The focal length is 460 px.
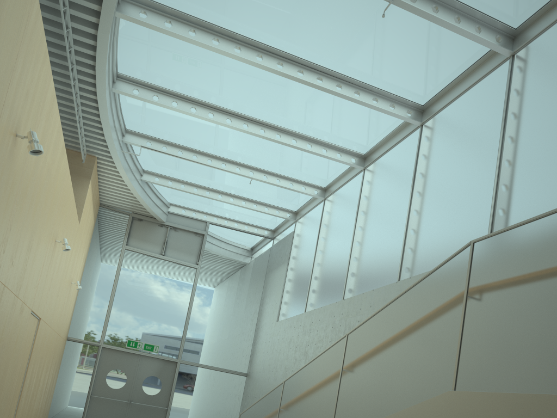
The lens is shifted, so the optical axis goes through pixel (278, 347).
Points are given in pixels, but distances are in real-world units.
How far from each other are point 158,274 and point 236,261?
2191mm

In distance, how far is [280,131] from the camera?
26.6 ft

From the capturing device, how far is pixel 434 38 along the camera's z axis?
5658 millimetres

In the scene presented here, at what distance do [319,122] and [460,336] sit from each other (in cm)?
606

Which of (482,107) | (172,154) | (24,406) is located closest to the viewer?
(482,107)

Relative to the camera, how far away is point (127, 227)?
1203 cm

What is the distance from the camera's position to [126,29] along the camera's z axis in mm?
6155

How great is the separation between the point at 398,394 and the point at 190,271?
9987 millimetres

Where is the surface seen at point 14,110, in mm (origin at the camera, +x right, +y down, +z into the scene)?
(-2071, -1858, 3631)

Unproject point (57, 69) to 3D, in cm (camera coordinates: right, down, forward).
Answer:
(-308, -386, 644)

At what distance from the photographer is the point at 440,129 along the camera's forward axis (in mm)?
6568

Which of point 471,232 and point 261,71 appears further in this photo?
point 261,71

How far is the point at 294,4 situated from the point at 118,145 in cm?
455

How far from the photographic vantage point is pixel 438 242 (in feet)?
19.9

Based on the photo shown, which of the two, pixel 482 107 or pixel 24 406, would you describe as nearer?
pixel 482 107

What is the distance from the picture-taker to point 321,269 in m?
9.58

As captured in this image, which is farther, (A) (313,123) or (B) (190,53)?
(A) (313,123)

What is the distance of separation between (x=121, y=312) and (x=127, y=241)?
187 cm

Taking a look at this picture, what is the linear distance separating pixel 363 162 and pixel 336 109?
1523 mm

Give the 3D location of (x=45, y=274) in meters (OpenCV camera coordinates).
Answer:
(-3.30, -1.03, 6.56)

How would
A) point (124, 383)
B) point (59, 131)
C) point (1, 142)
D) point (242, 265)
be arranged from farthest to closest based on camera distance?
1. point (242, 265)
2. point (124, 383)
3. point (59, 131)
4. point (1, 142)

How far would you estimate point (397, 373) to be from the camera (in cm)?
354

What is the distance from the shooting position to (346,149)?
27.8ft
